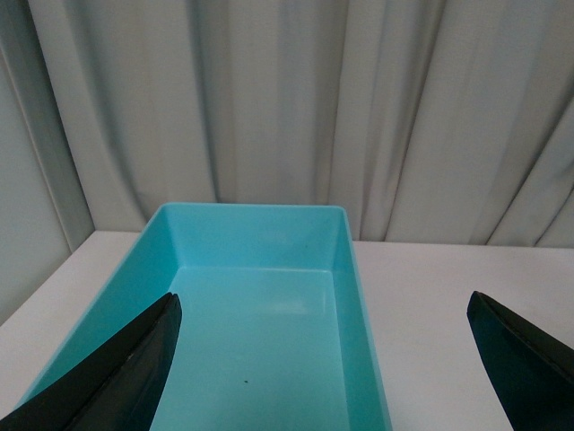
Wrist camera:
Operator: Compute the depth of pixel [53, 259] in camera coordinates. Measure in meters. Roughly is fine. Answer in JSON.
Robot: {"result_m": 0.51}
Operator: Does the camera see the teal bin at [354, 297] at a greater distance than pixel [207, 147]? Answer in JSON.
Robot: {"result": false}
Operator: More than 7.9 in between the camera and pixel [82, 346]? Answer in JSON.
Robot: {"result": true}
